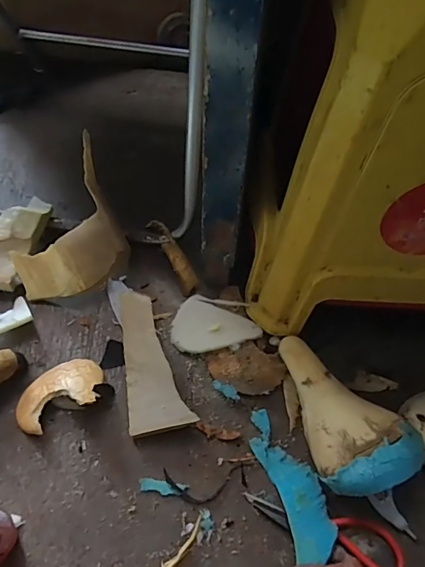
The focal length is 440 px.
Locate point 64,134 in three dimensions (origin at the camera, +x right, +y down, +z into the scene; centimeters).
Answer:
(-30.6, -30.8, 91.3)

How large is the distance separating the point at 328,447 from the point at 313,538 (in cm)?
11.0

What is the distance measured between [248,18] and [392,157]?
186 mm

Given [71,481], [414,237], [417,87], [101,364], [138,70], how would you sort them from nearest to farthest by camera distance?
1. [417,87]
2. [414,237]
3. [71,481]
4. [101,364]
5. [138,70]

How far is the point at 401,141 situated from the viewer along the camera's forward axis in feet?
1.359

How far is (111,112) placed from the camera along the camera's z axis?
93.7 centimetres

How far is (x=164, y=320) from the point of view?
2.330 feet

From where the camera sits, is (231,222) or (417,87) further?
(231,222)

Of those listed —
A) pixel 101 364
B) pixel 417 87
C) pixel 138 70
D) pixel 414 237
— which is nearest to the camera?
pixel 417 87

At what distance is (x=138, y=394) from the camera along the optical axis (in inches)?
24.65

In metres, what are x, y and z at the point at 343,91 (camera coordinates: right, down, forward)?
(0.119, -0.175, 0.406)

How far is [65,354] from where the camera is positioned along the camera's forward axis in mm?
669

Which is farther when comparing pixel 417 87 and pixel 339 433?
pixel 339 433

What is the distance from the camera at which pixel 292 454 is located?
0.606 metres

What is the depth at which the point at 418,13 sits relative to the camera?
1.109 ft

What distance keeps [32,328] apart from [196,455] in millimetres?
319

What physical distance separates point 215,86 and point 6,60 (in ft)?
2.577

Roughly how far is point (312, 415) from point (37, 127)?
30.77 inches

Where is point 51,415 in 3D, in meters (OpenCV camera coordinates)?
(-0.229, 0.187, 0.619)

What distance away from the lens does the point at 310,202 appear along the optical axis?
504 millimetres

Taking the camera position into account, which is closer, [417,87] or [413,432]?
[417,87]

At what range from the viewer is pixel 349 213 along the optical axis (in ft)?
1.630

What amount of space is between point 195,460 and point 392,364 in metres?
0.349
